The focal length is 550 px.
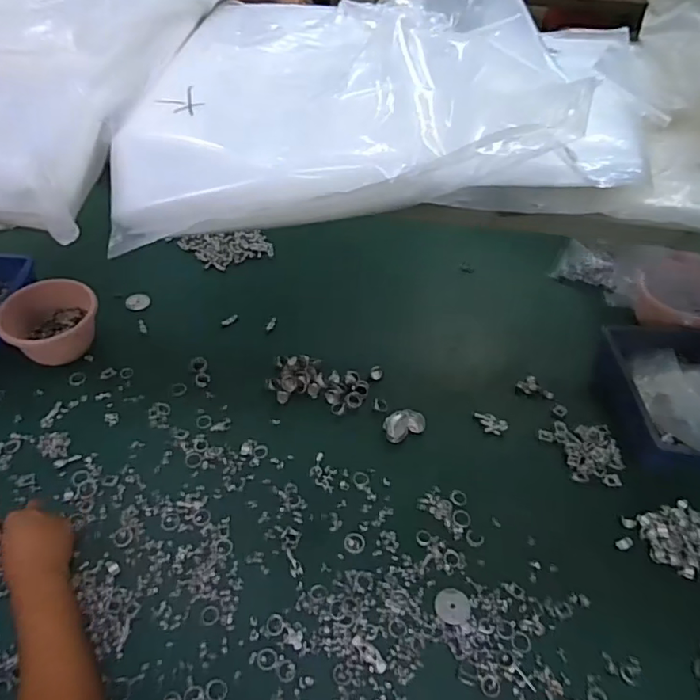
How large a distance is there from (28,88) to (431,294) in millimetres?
832

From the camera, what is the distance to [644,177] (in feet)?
1.251

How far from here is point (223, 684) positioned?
60.1cm

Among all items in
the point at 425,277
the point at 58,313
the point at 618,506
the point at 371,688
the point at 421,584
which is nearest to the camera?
the point at 371,688

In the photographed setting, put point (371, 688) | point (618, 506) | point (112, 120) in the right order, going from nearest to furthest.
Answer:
point (112, 120)
point (371, 688)
point (618, 506)

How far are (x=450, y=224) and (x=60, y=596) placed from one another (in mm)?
899

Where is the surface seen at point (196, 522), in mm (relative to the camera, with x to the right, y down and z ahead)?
(-204, 229, 725)

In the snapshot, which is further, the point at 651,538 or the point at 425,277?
the point at 425,277

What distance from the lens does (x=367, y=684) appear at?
0.609 metres

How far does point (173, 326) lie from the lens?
96.0 centimetres

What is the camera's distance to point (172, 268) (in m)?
1.064

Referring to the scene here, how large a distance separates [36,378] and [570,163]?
83.6cm

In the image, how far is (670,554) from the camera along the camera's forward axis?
2.402 ft

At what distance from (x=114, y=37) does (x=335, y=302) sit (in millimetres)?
585

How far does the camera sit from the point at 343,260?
1076 mm

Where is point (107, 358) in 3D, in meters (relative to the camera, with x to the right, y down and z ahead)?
(-0.405, 0.014, 0.902)

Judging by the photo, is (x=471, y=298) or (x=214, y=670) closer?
(x=214, y=670)

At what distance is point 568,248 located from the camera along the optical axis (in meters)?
1.109

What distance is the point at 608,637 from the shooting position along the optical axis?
663 millimetres

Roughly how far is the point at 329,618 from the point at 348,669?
57 millimetres

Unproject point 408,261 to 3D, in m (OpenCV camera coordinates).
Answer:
(0.118, -0.178, 1.118)

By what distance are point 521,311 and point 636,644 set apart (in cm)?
63.3

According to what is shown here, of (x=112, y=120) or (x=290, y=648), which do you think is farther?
(x=290, y=648)
